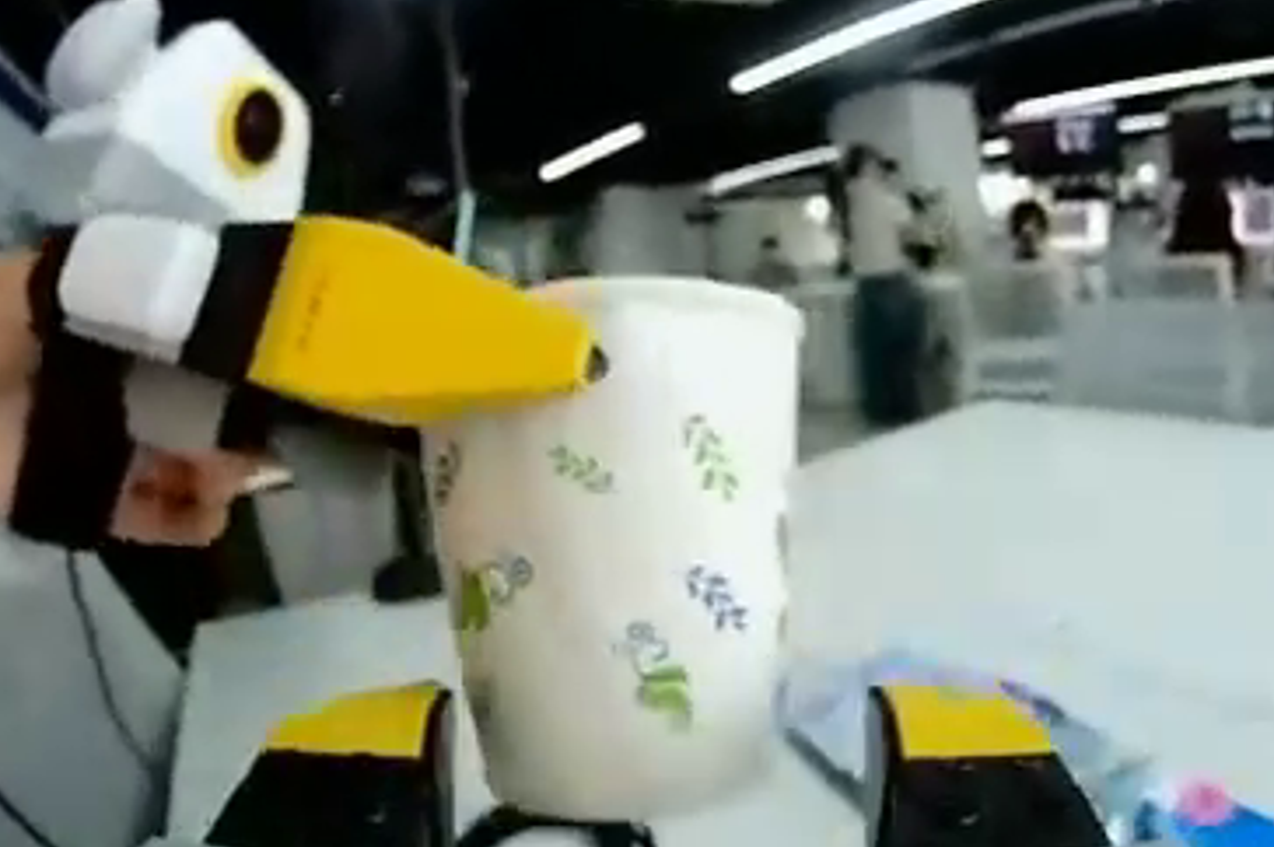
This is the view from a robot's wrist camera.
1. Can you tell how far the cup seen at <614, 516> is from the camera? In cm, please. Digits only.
10.4
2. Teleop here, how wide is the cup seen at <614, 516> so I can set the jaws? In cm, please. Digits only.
5.6
